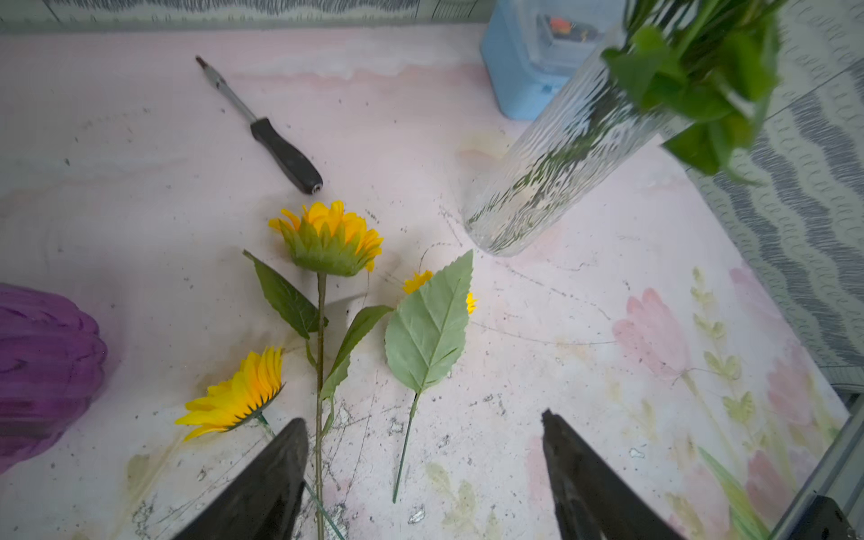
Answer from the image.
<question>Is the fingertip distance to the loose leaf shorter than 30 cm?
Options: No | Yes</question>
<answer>Yes</answer>
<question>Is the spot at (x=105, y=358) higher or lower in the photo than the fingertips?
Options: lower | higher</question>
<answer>higher</answer>
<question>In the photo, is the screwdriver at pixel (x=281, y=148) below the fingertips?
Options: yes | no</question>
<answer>no</answer>
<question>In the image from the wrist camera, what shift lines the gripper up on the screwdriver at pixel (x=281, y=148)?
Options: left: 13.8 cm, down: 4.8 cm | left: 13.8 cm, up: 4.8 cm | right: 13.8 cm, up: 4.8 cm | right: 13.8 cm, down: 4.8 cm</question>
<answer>left: 13.8 cm, up: 4.8 cm</answer>
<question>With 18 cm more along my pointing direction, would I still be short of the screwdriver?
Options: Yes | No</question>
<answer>Yes</answer>
